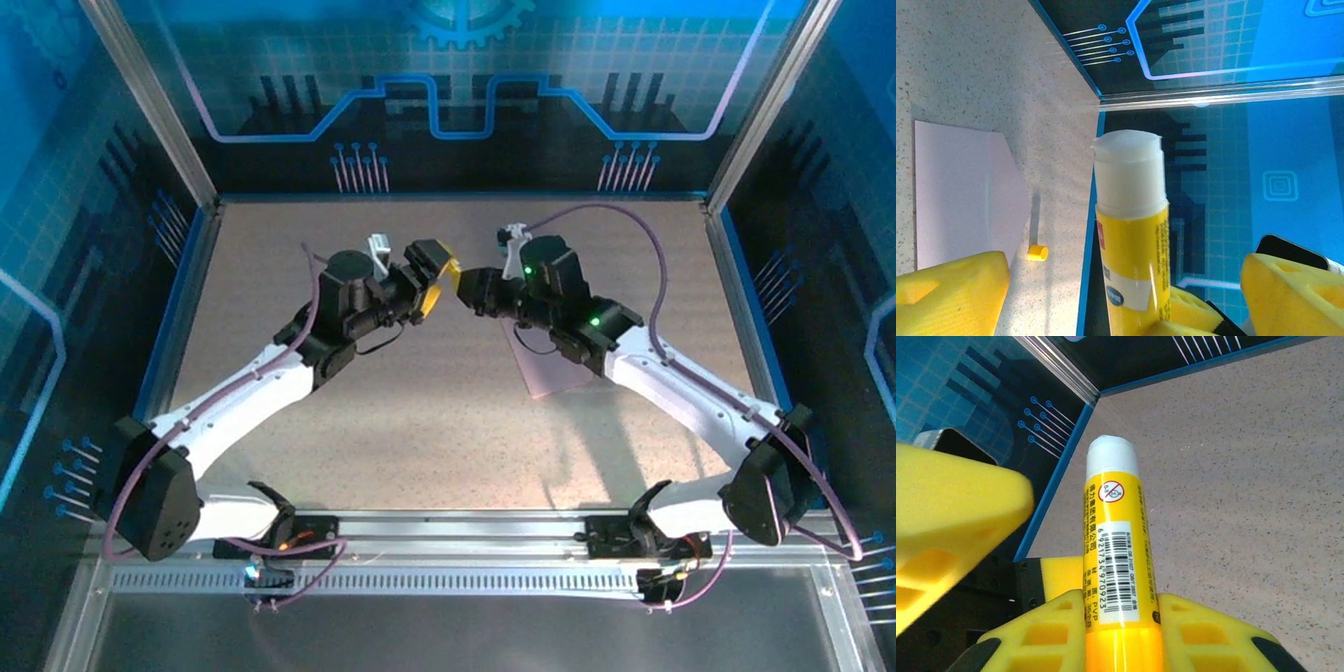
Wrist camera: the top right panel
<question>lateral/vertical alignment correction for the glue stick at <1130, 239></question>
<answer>2 mm to the right; 14 mm up.</answer>
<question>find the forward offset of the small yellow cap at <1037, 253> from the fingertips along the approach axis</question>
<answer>282 mm.</answer>
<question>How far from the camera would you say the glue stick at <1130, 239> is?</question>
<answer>85 mm.</answer>
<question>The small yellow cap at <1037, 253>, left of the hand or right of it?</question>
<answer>Left.</answer>
